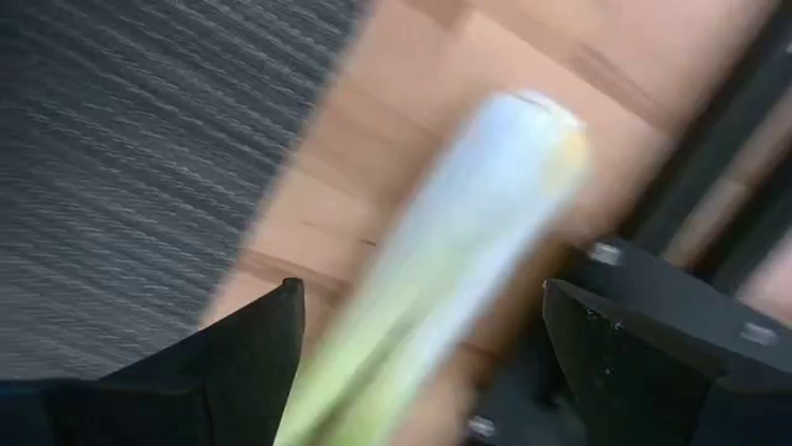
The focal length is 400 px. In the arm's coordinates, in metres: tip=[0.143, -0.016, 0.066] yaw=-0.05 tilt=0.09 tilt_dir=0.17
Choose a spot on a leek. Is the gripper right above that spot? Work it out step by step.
Leek: pixel (432, 273)
Spot straight below the gripper: (405, 217)
Error right in the image: about 0.010 m
Error up in the image: about -0.020 m
Image right, in the arm's axes = (cos(yaw), sin(yaw)) = (cos(-0.05), sin(-0.05)) = (0.999, -0.050)
Image up, in the arm's axes = (-sin(yaw), cos(yaw)) = (0.050, 0.999)
Move = error right * image right + error up * image up = 0.010 * (0.999, -0.050) + (-0.020) * (0.050, 0.999) = (0.009, -0.020) m
Goal = tip + move = (0.143, -0.016) + (0.009, -0.020) = (0.152, -0.036) m
Distance to move = sqrt(0.009^2 + (-0.020)^2) = 0.022 m
Lined up (within 0.02 m)? 0.022 >= 0.02, so no
